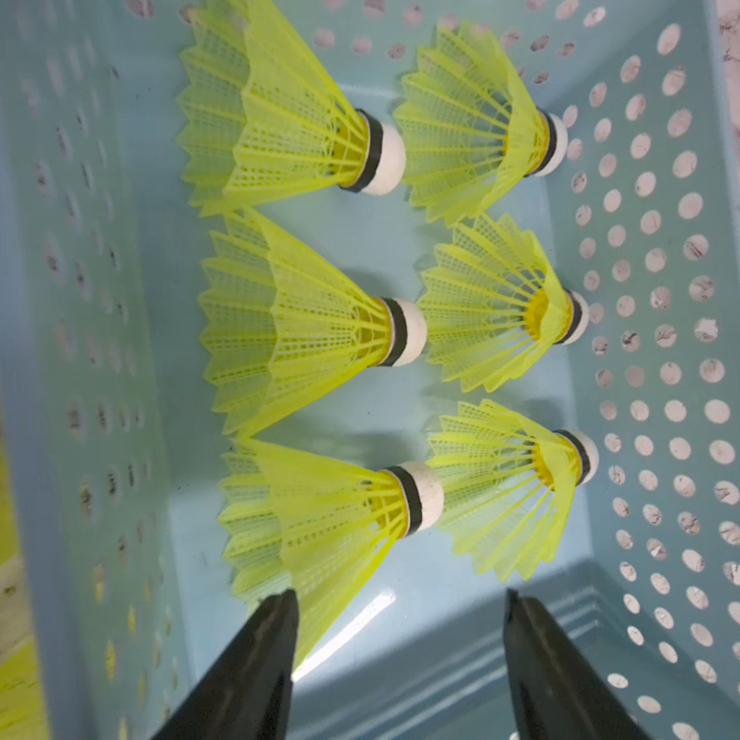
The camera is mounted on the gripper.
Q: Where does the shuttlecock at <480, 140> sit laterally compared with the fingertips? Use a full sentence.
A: To be in line with the shuttlecock at <480, 140>, the fingertips should slide 3.5cm to the right.
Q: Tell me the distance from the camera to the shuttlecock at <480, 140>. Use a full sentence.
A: From the viewpoint of this photo, the shuttlecock at <480, 140> is 17.4cm away.
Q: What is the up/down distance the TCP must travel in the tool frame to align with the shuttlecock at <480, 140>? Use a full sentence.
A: In the tool frame, the shuttlecock at <480, 140>'s up/down displacement from the approach line is 9.2cm up.
